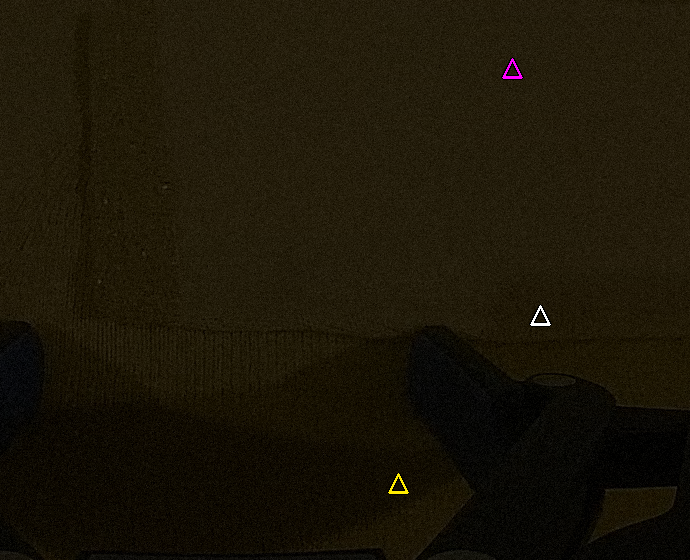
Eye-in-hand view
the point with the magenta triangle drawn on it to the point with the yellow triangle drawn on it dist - 10.3 centimetres
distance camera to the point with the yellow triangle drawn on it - 13.5 centimetres
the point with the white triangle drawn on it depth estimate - 15.2 centimetres
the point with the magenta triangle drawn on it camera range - 18.2 centimetres
